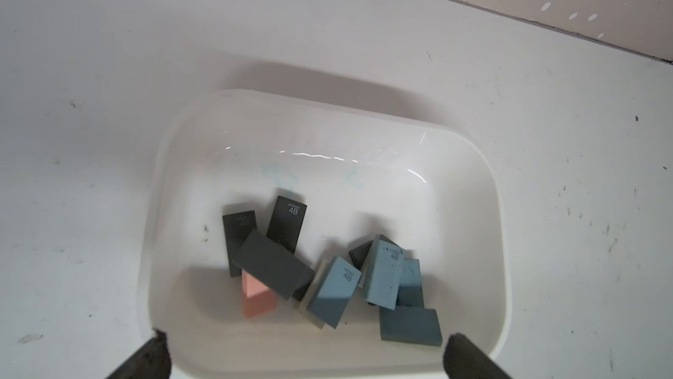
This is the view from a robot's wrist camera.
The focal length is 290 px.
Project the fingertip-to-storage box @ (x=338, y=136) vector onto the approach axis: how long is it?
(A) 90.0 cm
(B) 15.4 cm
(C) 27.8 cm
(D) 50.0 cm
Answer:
B
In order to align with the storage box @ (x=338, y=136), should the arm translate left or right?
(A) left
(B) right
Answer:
B
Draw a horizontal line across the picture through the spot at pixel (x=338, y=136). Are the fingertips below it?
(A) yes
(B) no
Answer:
A
